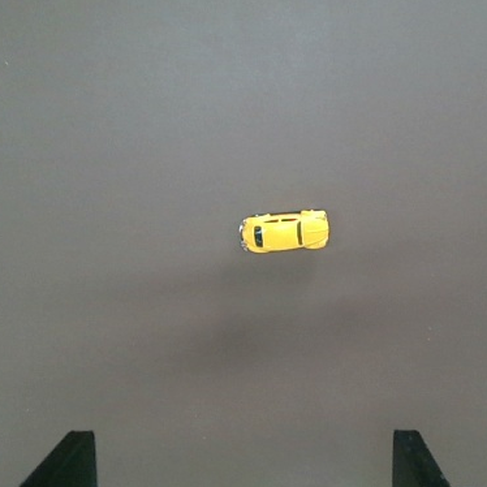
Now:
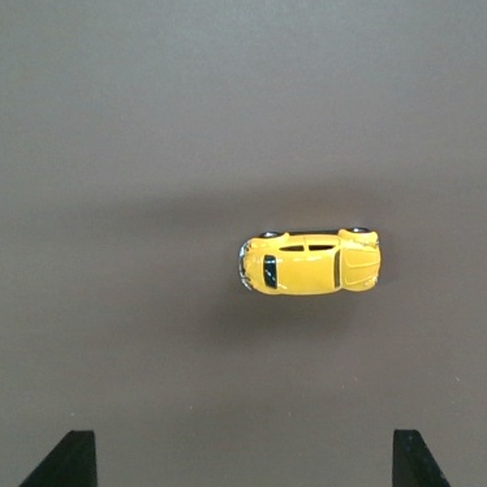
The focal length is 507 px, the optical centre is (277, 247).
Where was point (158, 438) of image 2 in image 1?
[190, 359]
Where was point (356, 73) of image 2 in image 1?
[304, 113]
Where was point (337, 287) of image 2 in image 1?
[301, 245]
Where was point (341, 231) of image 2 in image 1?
[302, 211]
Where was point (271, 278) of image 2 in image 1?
[259, 241]
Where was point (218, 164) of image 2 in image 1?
[223, 173]
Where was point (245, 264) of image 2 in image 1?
[243, 235]
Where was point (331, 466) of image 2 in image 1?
[309, 377]
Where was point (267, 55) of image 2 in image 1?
[249, 105]
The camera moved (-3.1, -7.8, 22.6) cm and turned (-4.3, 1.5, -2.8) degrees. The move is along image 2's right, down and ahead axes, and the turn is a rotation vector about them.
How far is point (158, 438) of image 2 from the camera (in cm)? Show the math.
Match in image 1: (190, 359)
Lens distortion: small
With the camera's turn undone = (190, 359) rotated by (4.3, -1.5, 2.8) degrees = (173, 315)
Shift in y = 315 - 438 = -123 px
Pixels from centre = 315 - 247 = 68 px
Depth = (focal length · move down - pixels from centre · move ahead) / shift = (507 · (-7.8) - 68 · 22.6) / (-123) = (-3954.6 - 1536.8) / (-123) = -5491.4 / (-123) = 44.6 cm
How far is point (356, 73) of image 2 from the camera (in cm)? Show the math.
Match in image 1: (304, 113)
Lens distortion: small
With the camera's turn undone = (304, 113) rotated by (4.3, -1.5, 2.8) degrees = (299, 73)
Shift in x = 299 - 356 = -57 px
Pixels from centre = 299 - 277 = 22 px
Depth = (focal length · move right - pixels from centre · move ahead) / shift = (507 · (-3.1) - 22 · 22.6) / (-57) = (-1571.7 - 497.2) / (-57) = -2068.9 / (-57) = 36.3 cm
